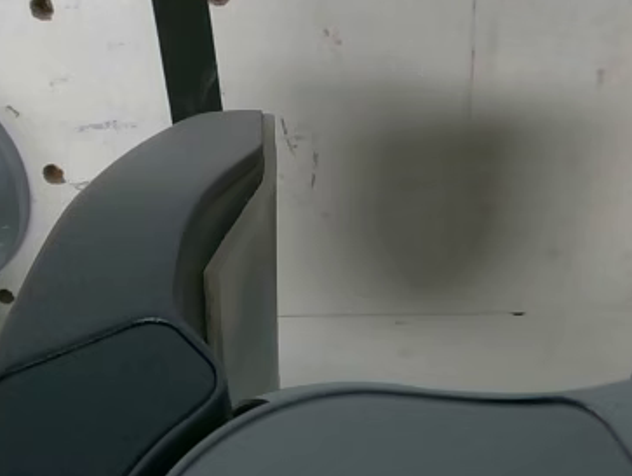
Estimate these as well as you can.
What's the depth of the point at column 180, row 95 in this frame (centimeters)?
25.3 cm, roughly.
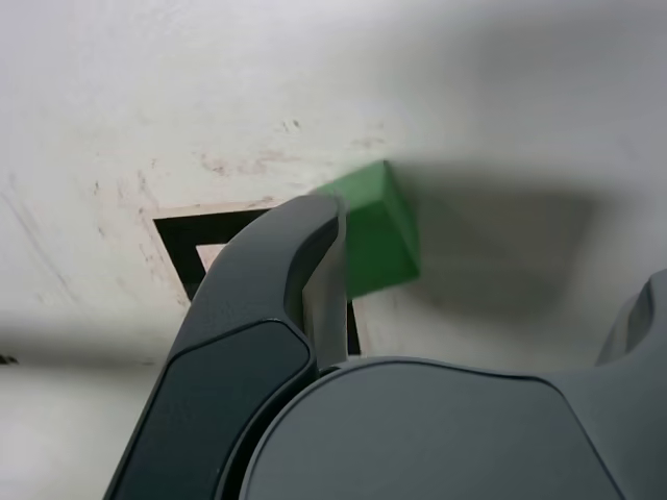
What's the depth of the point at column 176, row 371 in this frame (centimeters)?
7.0 cm, roughly.
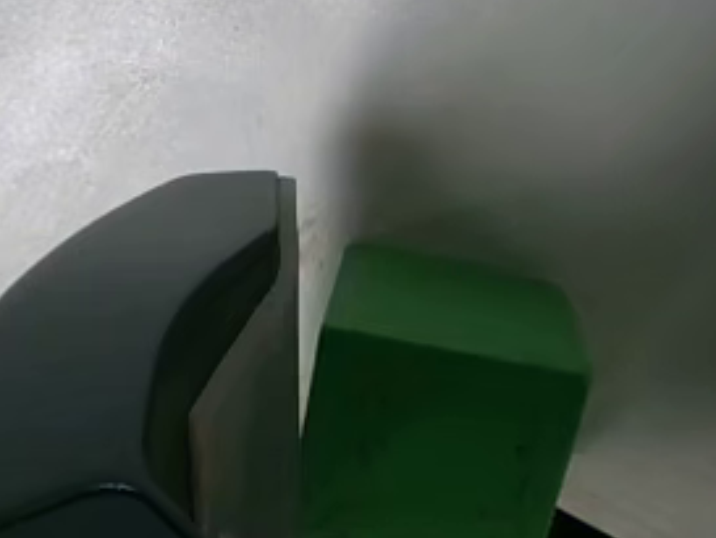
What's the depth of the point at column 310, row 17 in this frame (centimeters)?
17.4 cm, roughly.
